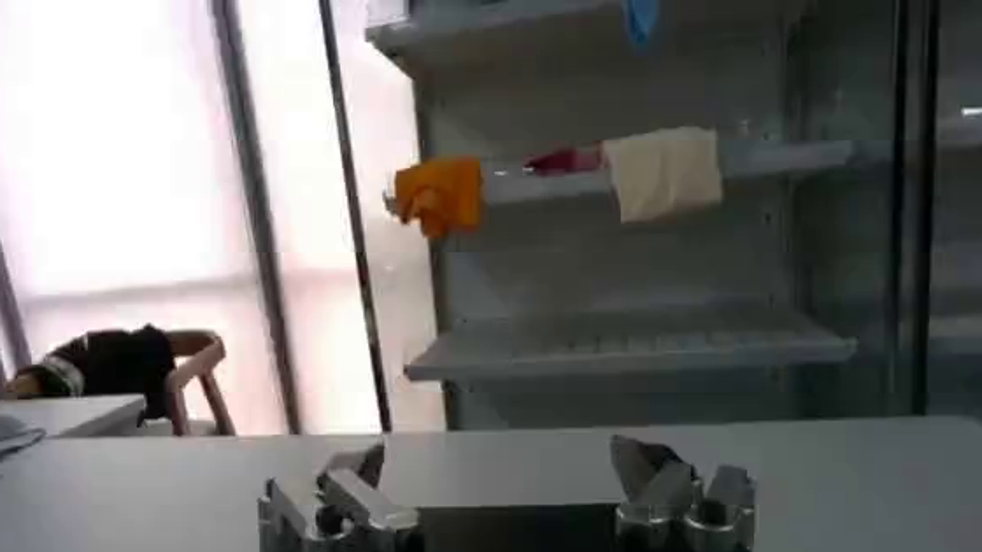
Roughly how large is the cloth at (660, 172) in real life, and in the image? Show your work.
Physical span ≈ 19.4 cm
Edges: (612, 183), (718, 161)
Apparent span = √((718 − 612)² + (183 − 161)²) = 108 px
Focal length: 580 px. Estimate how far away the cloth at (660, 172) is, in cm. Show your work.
Depth = focal length × physical span / apparent span = 580 × 19.4 / 108 = 104.2 cm
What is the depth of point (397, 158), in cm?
175.5
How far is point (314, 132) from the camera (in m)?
1.834
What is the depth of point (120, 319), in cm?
221.0
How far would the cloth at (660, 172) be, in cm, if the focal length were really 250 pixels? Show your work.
Depth = focal length × physical span / apparent span = 250 × 19.4 / 108 = 44.9 cm
